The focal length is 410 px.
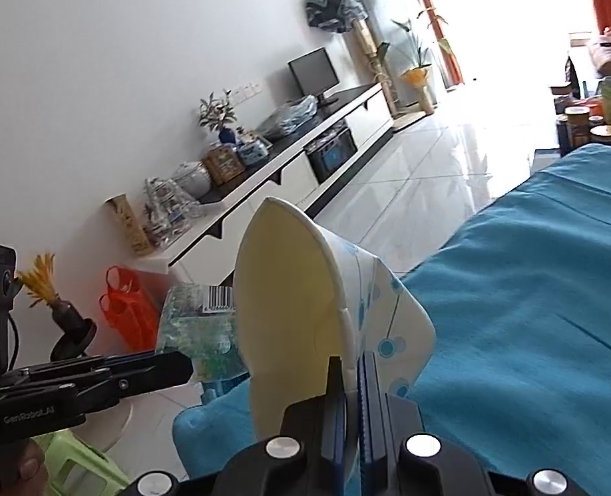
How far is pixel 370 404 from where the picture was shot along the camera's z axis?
3.61 inches

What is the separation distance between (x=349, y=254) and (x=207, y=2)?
245.9 centimetres

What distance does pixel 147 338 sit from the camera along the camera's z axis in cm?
155.6

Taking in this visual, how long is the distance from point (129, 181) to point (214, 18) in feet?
3.619

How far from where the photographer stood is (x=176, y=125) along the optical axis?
6.369ft

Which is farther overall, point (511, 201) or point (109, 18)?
point (109, 18)

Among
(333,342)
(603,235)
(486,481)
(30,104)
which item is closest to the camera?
(486,481)

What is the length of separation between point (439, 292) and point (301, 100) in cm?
240.6

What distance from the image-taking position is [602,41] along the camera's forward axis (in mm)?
1834

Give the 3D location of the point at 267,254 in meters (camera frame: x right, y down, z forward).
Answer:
(-0.012, 0.002, 0.131)

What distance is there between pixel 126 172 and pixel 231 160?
533 mm

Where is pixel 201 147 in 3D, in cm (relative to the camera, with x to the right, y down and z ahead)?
(-55.2, -52.8, 205.7)

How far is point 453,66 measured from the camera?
10.545 ft

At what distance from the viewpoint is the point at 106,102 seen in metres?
1.649

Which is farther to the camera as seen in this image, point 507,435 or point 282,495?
point 507,435

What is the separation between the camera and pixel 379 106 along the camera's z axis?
276.6 centimetres

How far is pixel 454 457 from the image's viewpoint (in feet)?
0.223

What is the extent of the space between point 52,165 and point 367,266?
1.777m

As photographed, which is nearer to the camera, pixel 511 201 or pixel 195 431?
pixel 195 431

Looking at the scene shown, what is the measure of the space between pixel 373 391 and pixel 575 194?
282 mm

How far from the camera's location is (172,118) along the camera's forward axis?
1919 millimetres

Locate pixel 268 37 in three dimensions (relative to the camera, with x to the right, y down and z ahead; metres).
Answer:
(-0.267, -1.372, 2.411)

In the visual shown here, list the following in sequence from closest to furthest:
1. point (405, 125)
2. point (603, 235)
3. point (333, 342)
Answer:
1. point (333, 342)
2. point (603, 235)
3. point (405, 125)
